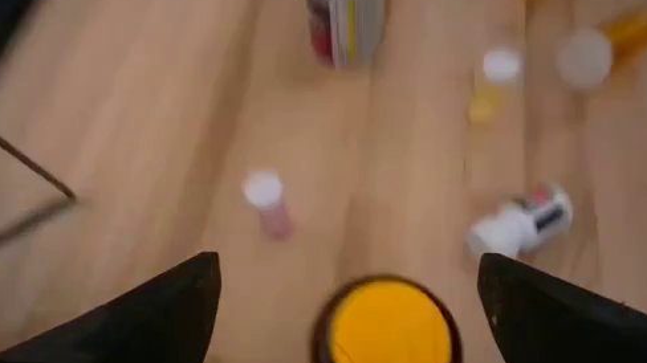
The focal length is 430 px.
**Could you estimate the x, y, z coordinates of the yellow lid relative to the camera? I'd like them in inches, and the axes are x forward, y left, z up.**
[6.6, -1.1, -2.2]

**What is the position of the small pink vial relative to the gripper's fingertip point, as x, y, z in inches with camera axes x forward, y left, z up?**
[7.0, 1.8, 1.1]

